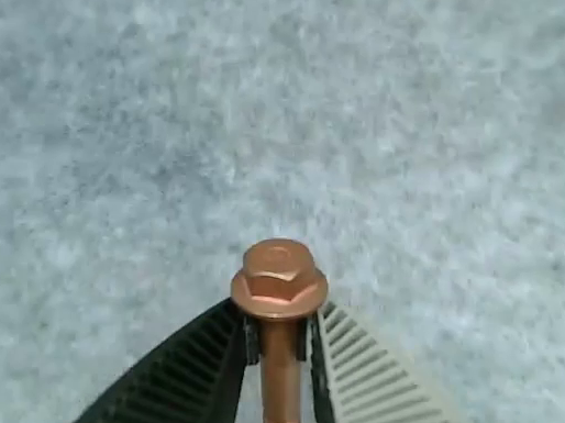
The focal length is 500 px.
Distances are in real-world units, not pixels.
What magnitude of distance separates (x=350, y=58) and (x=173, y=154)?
0.168ft

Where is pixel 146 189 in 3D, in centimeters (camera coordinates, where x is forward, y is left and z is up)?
(13.6, 3.7, 0.6)

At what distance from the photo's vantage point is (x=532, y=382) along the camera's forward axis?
0.525 feet

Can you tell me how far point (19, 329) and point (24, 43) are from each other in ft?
0.287

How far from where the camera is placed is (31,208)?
0.139m

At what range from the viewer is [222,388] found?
92 mm

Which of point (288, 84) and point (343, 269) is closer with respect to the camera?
point (288, 84)

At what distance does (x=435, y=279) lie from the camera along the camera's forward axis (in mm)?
145

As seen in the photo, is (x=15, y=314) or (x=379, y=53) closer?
(x=379, y=53)

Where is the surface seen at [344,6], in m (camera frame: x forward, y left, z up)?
(0.116, -0.014, 0.048)

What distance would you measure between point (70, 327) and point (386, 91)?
118 millimetres

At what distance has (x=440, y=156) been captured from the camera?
131 mm

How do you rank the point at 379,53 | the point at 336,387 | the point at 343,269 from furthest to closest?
the point at 343,269 > the point at 379,53 > the point at 336,387

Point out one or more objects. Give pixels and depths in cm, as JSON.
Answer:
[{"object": "copper bolt", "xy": [278, 281], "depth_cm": 10.6}]

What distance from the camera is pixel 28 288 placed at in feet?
0.493

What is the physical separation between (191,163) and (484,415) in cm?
12.8

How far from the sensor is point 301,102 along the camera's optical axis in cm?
12.6

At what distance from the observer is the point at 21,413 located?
6.73 inches
